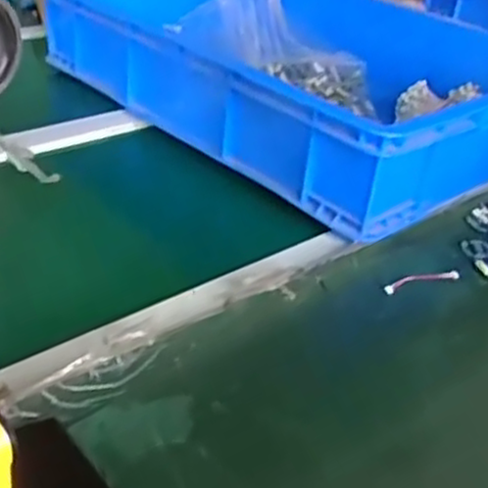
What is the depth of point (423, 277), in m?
0.67
